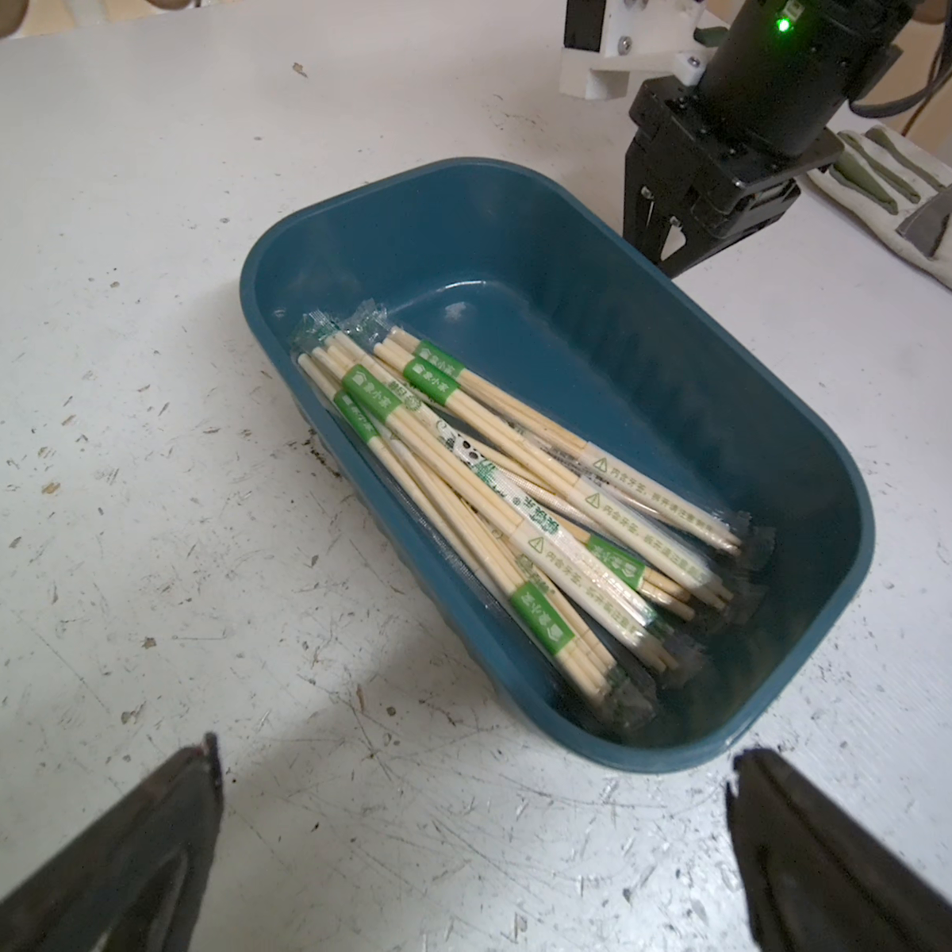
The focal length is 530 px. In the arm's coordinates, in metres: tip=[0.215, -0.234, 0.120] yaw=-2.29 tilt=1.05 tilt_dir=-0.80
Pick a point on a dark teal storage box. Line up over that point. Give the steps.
Dark teal storage box: pixel (466, 243)
Where the gripper would land: (433, 805)
Offset right in the picture ≈ 0.006 m
Offset up in the picture ≈ 0.266 m
Picture right, in the arm's axes = (cos(yaw), sin(yaw)) = (cos(-2.29), sin(-2.29)) = (-0.659, -0.752)
Picture up, in the arm's axes = (-sin(yaw), cos(yaw)) = (0.752, -0.659)
Move = offset right × picture right + offset up × picture up = 0.006 × (-0.659, -0.752) + 0.266 × (0.752, -0.659) = (0.196, -0.180) m
New position = tip + move = (0.215, -0.234) + (0.196, -0.180) = (0.411, -0.414) m
Distance to move = √(0.196² + (-0.180)²) = 0.266 m
Already lined up (within 0.02 m)? 0.266 ≥ 0.02, so no
